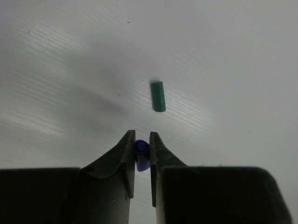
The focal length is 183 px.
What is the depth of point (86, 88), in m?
0.17
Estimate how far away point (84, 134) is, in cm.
17.9
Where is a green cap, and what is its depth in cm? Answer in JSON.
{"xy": [158, 97], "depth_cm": 18.6}
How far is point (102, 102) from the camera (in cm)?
17.7
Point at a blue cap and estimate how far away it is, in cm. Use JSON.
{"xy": [141, 156], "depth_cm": 12.6}
